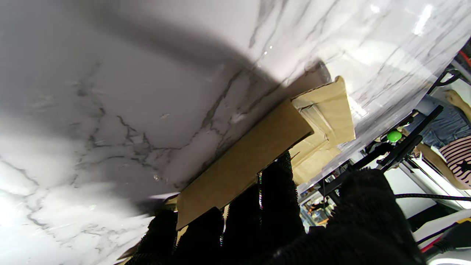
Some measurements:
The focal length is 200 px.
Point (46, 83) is 0.000 m above the tabletop.
